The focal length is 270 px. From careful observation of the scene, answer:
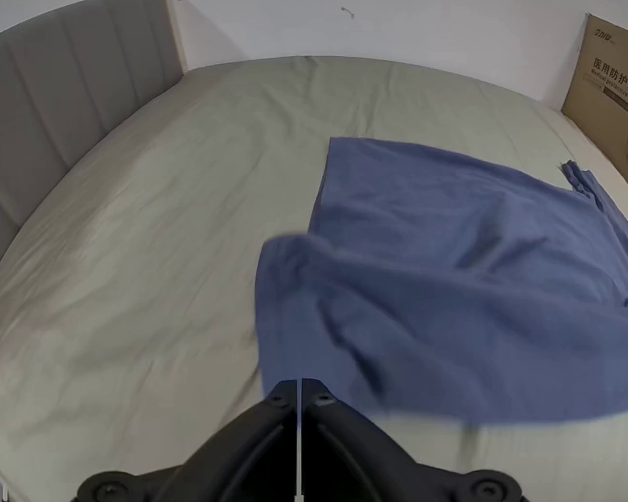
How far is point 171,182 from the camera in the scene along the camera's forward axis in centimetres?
32.5

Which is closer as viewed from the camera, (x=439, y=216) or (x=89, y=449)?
(x=89, y=449)

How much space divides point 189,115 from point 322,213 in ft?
1.326

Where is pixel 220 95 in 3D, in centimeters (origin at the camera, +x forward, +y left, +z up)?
(53.4, 20.5, 35.6)

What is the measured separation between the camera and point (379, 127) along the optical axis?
1.338 ft

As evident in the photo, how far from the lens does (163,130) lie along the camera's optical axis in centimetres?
43.8

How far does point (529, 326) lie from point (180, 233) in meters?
0.356

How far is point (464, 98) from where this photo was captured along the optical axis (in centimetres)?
55.5

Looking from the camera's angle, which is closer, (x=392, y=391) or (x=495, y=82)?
(x=392, y=391)

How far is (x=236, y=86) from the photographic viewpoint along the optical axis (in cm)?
57.3

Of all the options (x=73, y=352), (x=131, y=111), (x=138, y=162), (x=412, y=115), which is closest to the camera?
(x=73, y=352)

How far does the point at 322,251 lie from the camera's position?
0.788 ft

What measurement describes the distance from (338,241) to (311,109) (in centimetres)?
32.0

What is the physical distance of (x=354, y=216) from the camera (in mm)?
274

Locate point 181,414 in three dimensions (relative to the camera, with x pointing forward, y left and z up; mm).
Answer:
(153, 92, -114)

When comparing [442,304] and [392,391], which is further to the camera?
[442,304]

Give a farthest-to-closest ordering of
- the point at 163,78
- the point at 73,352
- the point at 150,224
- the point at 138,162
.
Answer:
the point at 163,78
the point at 138,162
the point at 150,224
the point at 73,352

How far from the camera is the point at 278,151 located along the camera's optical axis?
14.10 inches

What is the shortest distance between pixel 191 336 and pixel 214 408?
61 mm

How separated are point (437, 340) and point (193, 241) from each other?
0.241 meters

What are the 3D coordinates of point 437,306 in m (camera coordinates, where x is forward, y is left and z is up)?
(0.208, -0.102, -0.045)

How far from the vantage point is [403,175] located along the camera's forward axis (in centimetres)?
32.3

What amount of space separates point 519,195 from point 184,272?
0.428m
